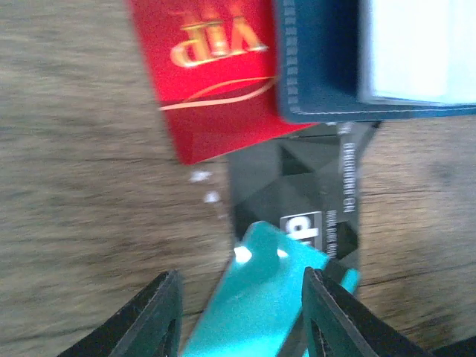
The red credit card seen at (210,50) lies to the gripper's left.
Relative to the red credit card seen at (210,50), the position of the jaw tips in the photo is lower.
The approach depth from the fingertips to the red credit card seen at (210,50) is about 2.8 cm.
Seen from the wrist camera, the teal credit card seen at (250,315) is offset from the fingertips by 0.3 cm right.
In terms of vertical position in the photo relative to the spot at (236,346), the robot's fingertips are further up.
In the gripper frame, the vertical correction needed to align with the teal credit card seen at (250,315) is 1.9 cm down.
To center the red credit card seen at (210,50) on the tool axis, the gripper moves 1.0 cm left and 7.0 cm up.
